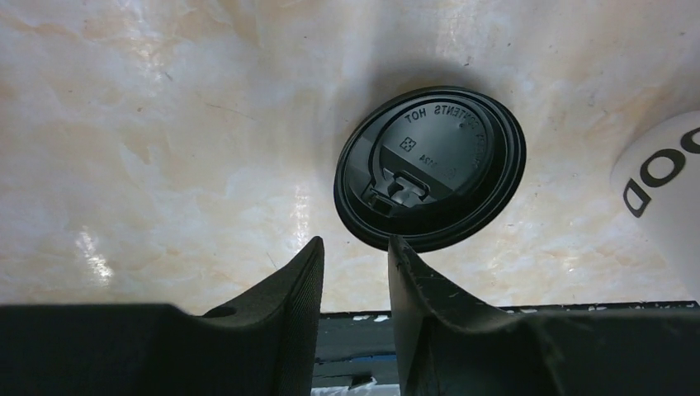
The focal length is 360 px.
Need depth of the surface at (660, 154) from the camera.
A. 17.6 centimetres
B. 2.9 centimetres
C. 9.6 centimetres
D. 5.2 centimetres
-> A
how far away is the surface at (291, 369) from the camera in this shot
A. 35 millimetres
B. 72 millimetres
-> B
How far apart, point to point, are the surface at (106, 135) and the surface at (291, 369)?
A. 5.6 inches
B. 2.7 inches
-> A
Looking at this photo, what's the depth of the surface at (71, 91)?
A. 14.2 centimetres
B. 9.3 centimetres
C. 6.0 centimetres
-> A
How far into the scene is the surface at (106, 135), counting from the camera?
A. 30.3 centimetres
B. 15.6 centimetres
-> B
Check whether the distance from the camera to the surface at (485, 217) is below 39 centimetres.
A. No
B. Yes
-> B
